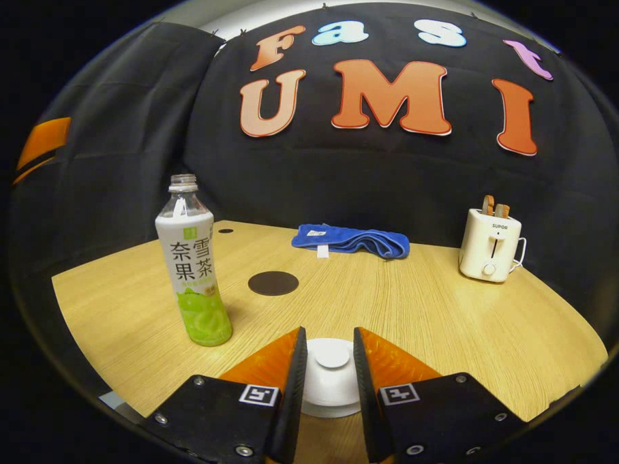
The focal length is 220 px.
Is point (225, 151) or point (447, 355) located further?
point (225, 151)

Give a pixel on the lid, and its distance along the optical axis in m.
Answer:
(332, 366), 0.105 m

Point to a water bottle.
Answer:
[193,270]

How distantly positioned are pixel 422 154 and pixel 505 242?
1.121ft

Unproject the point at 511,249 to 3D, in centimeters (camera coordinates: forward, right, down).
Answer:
(28.4, 38.9, 3.8)

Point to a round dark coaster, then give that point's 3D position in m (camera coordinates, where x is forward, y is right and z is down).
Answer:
(274,282), at (0.374, -0.063, 0.101)

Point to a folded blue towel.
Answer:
(352, 240)

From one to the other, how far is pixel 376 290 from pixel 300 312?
0.140 meters

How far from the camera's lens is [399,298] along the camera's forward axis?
31.2 centimetres

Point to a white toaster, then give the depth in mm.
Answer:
(490,244), 313 mm

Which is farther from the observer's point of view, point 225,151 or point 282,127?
point 225,151

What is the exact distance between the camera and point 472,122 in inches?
15.36

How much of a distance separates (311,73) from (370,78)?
0.679 ft

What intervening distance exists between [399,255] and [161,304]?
50.6 centimetres

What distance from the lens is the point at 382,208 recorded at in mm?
595

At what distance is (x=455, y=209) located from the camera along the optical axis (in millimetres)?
498

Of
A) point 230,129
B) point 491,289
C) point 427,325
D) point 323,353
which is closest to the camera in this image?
point 323,353

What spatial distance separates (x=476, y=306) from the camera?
25.3 cm

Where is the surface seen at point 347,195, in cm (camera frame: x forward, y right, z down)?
(63.2, 11.1, -12.2)

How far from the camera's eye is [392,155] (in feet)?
1.761

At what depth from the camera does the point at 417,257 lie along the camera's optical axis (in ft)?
1.626

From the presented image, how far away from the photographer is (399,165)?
1.763 feet

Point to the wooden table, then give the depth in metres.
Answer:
(434, 311), 0.265 metres
